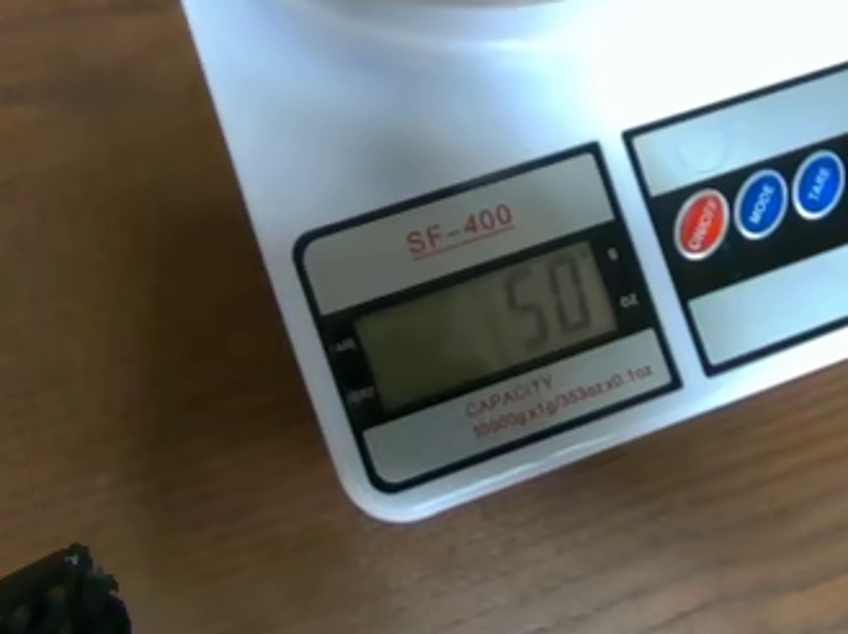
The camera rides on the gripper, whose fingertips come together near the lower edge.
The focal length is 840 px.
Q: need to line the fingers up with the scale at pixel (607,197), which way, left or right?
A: right
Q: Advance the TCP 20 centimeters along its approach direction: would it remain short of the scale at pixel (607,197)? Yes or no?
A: no
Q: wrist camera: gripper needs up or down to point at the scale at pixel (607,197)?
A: up
